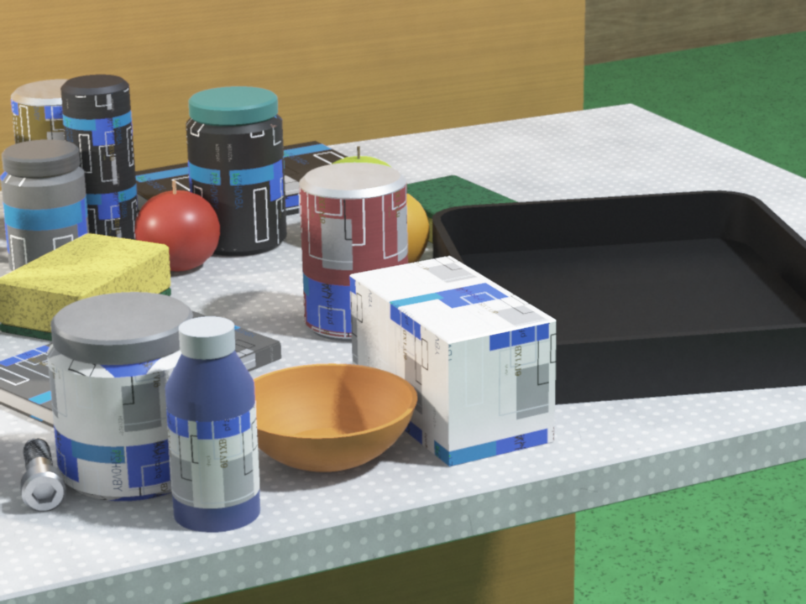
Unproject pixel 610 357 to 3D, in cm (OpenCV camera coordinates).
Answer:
(13.2, 3.5, 117.2)

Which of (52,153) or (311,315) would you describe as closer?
(311,315)

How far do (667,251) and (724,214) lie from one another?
0.059 metres

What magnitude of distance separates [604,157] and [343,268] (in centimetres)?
50.4

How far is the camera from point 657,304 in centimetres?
133.4

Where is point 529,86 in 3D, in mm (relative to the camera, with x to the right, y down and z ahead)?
(133, -228, 1957)

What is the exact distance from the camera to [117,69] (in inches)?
69.40

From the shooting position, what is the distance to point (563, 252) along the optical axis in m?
1.445

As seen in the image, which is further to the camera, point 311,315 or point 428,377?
point 311,315

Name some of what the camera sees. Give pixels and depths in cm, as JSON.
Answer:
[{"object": "tray", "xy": [647, 288], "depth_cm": 136.5}]

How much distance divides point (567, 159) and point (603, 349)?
0.548 metres

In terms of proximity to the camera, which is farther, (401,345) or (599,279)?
(599,279)

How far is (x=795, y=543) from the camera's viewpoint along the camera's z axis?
9.331ft

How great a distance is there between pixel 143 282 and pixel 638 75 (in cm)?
445.6

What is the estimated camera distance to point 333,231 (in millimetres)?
1254

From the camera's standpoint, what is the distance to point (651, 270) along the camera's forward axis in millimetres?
1402

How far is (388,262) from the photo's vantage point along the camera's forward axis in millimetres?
1268

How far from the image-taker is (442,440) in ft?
3.602
